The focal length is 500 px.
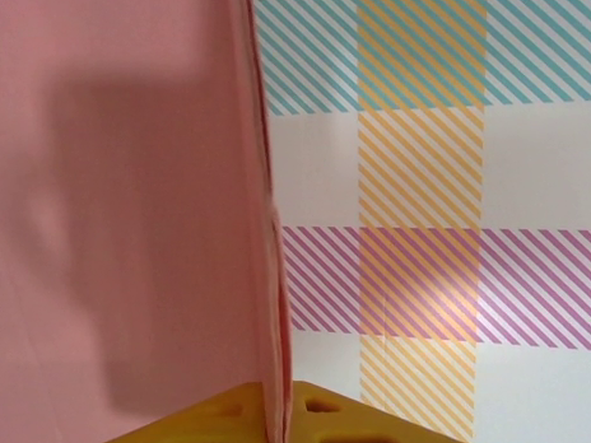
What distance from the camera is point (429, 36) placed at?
34.6 centimetres

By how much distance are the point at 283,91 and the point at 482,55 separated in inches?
5.45

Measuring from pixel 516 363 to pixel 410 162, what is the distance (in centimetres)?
16.8

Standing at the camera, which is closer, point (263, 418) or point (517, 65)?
point (263, 418)

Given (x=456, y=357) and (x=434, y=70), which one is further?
(x=456, y=357)

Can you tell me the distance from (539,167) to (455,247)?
78 mm

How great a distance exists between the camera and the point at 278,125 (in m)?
0.379

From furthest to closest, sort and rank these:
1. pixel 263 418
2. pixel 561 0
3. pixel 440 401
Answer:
pixel 440 401 → pixel 561 0 → pixel 263 418

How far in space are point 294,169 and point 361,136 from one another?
0.055 meters

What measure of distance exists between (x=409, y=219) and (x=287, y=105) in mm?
124

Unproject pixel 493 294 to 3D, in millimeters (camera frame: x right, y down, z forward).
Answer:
(144, 53, 371)

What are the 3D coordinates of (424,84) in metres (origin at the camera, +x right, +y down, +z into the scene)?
(0.089, -0.095, 0.352)

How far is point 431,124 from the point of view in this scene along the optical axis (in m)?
0.357

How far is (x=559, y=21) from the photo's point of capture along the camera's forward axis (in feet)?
1.074

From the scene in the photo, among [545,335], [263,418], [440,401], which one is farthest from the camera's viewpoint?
[440,401]

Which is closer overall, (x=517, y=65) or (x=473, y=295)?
(x=517, y=65)

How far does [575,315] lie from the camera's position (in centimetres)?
36.1

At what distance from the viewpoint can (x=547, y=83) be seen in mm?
336

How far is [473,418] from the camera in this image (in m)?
0.391

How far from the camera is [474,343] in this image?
15.01 inches

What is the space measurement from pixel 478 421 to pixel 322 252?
0.177m

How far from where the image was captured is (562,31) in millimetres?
328

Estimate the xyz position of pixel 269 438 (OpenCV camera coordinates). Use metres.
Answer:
(-0.004, 0.032, 0.074)
